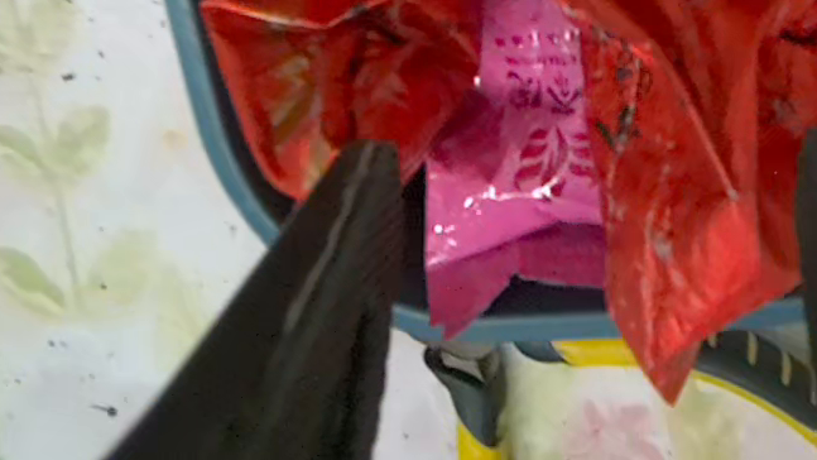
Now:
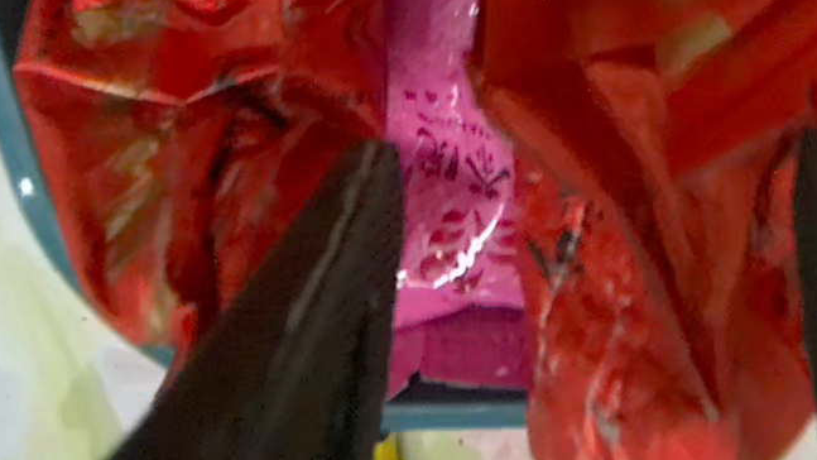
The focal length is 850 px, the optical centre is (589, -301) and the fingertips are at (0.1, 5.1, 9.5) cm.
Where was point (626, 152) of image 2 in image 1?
[660, 7]
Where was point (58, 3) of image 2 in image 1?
out of view
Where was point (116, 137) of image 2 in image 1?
[277, 54]
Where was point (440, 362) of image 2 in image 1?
[535, 268]
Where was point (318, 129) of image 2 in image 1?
[428, 49]
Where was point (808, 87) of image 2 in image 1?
out of view
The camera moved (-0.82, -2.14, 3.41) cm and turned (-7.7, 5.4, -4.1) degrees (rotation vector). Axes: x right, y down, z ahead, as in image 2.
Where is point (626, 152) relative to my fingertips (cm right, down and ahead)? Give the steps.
In image 1: (660, 7)
Lens distortion: small
Corrected for the turn = (660, 7) rotated by (7.7, -5.4, 4.1) degrees = (561, -116)
Parallax in y = -116 − 152 = -268 px
Pixels from centre = -116 − (-301) = 185 px
Depth = (focal length × move down − pixels from centre × move ahead) ÷ parallax = (850 × (-2.14) − 185 × 3.41) ÷ (-268) = (-1819 − 630.85) ÷ (-268) = -2449.85 ÷ (-268) = 9.1 cm
Right of the camera ≈ 0.4 cm
Down from the camera ≈ 4.5 cm
Offset = (right, down, depth) − fingertips = (0.4, 4.5, 9.1) − (0.1, 5.1, 9.5) = (0.3, -0.6, -0.4) cm
Between the fingers? yes
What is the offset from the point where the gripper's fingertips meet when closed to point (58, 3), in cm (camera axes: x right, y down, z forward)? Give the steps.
In image 1: out of view, so can't triangulate
Depth by eye ≈ 11.8 cm
Right of the camera ≈ -7.4 cm
Down from the camera ≈ 3.9 cm
Offset = (right, down, depth) − fingertips = (-7.4, 3.9, 11.8) − (0.1, 5.1, 9.5) = (-7.5, -1.2, 2.3) cm
Between the fingers? no
